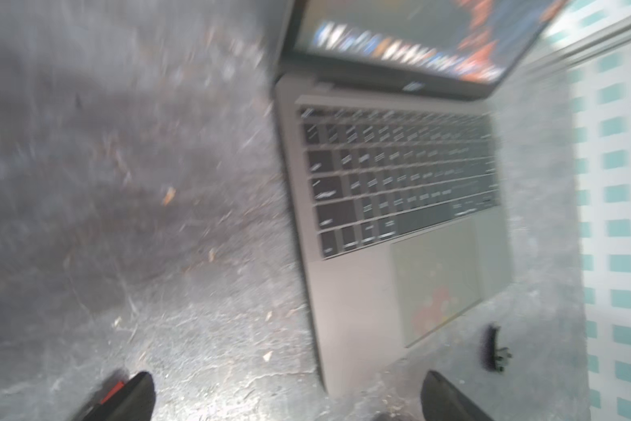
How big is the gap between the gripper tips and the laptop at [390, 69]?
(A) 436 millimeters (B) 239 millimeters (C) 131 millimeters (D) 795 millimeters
(B)
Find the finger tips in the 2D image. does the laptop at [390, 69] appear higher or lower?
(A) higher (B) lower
(A)
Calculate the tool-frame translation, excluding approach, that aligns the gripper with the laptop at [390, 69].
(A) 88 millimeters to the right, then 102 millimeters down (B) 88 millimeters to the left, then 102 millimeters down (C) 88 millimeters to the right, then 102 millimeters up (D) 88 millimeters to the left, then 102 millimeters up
(C)
